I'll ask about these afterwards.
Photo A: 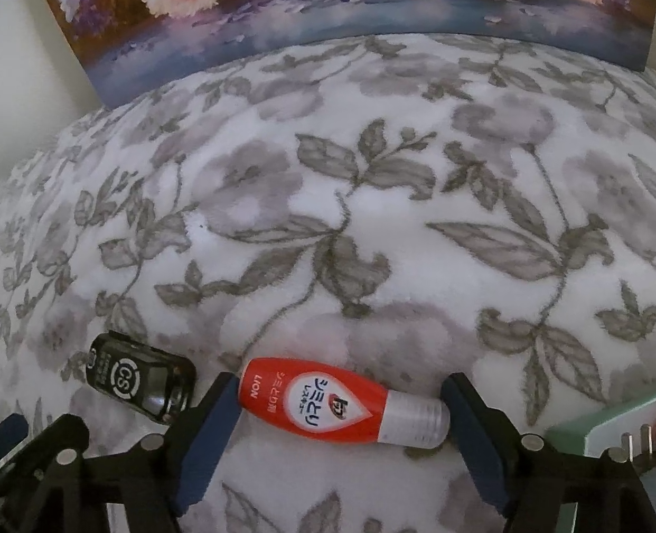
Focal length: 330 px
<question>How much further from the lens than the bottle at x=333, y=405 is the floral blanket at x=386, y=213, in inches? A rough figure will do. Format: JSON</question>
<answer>{"value_in": 2}</answer>
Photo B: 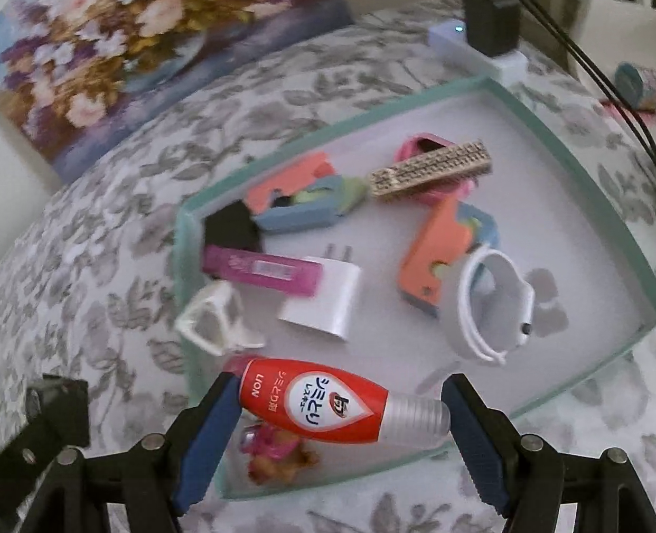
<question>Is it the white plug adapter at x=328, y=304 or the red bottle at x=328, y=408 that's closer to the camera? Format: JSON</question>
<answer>{"value": "red bottle"}</answer>
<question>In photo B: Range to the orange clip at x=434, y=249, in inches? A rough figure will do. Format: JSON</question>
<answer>{"value_in": 7}</answer>
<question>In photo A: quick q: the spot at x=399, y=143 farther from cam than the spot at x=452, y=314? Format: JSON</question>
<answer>{"value": true}</answer>
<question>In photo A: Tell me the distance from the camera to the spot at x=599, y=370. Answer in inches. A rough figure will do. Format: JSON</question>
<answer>{"value_in": 4}</answer>
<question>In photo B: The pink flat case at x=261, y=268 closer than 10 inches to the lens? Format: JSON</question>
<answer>{"value": true}</answer>
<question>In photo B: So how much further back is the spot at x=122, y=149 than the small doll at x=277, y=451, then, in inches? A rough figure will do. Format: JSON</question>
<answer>{"value_in": 11}</answer>
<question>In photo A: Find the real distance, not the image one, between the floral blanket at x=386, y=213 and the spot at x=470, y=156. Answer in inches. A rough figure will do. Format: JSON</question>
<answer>{"value_in": 2}</answer>
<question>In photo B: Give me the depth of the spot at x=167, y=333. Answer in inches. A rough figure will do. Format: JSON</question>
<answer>{"value_in": 10}</answer>
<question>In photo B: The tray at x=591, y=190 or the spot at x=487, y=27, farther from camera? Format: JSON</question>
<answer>{"value": "spot at x=487, y=27"}</answer>
